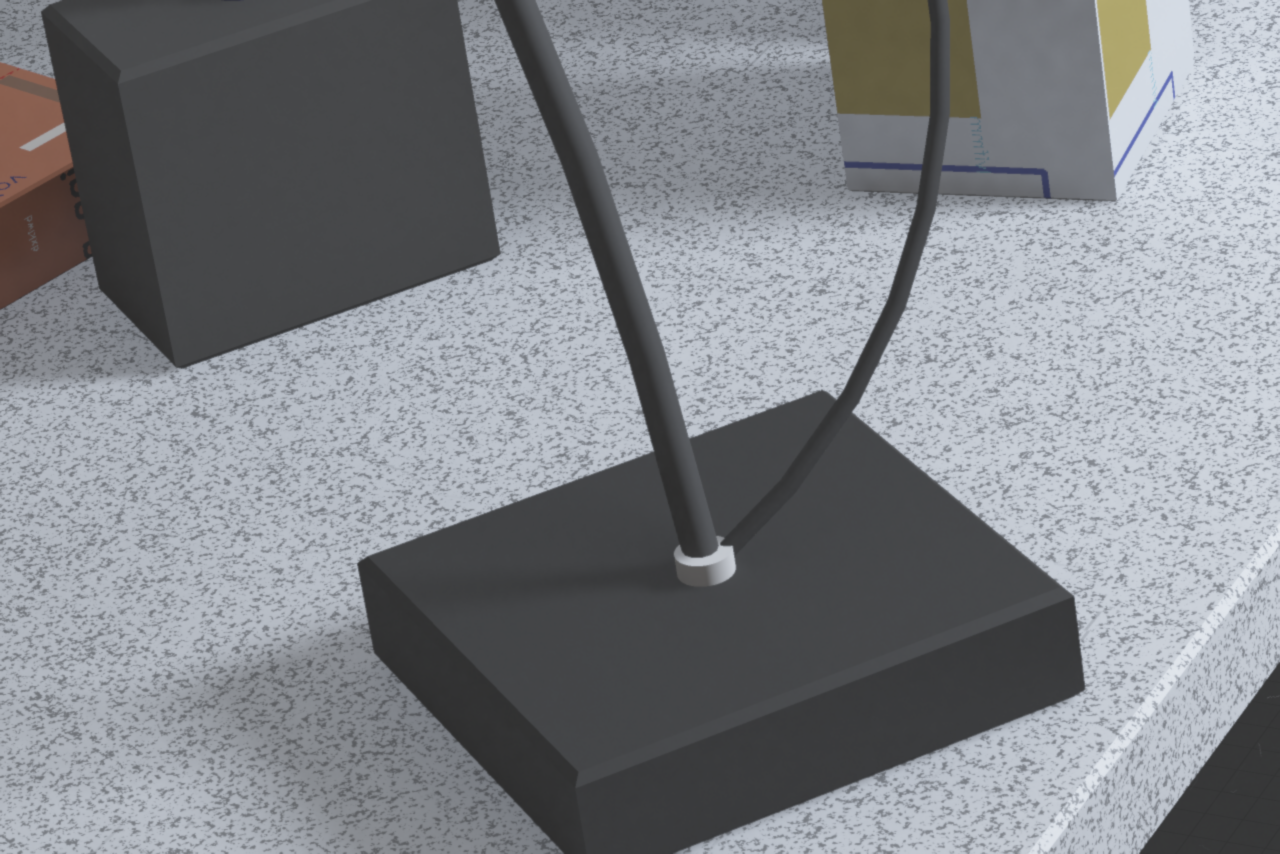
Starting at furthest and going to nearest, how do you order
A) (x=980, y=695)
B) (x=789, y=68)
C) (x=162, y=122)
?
(x=789, y=68), (x=162, y=122), (x=980, y=695)

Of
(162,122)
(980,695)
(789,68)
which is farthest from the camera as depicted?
(789,68)

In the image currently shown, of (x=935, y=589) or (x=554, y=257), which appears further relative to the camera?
(x=554, y=257)

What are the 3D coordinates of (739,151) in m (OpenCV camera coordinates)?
(0.025, -0.068, 1.413)

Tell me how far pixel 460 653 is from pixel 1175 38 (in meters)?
0.317

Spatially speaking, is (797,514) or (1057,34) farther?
(1057,34)

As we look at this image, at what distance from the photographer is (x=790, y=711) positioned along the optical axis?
1.141 meters

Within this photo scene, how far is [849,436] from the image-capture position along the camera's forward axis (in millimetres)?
1227

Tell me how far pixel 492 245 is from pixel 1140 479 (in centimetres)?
20.2

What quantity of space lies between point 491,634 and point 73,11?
9.64 inches

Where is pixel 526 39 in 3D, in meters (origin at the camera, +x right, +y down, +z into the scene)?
(-0.023, -0.078, 1.151)

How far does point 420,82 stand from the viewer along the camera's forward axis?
4.428 ft

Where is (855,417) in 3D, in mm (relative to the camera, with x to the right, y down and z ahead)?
(47, -2, 1234)

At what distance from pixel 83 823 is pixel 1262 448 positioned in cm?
27.2

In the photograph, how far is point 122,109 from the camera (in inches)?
51.89

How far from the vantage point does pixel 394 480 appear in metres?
1.293

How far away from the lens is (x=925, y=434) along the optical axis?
4.191 feet

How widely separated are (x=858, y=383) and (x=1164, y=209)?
195 mm

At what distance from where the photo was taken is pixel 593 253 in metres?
1.165

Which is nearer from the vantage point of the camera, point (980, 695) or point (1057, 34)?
point (980, 695)

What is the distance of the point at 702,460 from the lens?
4.026ft

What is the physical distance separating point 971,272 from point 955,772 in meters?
0.214

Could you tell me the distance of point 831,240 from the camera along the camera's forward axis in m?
1.365
